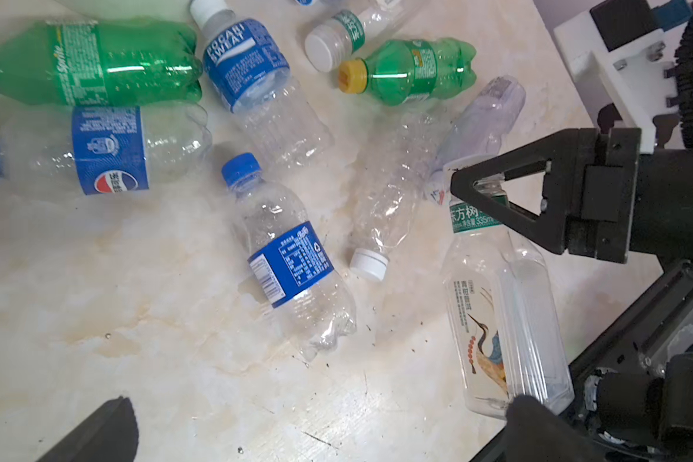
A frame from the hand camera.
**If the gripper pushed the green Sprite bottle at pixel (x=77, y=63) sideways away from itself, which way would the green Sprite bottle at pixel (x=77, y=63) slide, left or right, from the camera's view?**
left

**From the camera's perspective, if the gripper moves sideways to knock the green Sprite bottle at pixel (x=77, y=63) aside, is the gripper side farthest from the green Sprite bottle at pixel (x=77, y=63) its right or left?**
right

